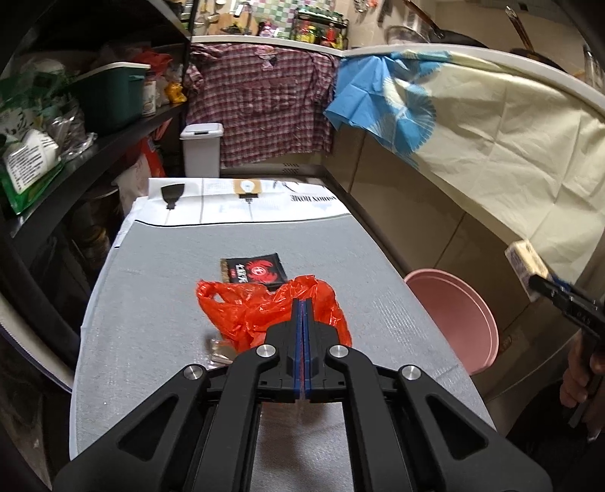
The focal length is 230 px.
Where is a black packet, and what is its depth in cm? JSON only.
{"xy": [265, 268], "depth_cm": 32.4}
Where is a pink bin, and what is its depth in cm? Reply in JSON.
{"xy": [463, 316], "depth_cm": 42.5}
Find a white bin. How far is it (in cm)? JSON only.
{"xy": [200, 139], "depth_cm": 85.6}
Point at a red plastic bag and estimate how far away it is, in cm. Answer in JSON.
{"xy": [248, 310], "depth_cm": 14.1}
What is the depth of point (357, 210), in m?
1.14
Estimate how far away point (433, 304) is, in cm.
47.4
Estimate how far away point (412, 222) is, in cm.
72.0
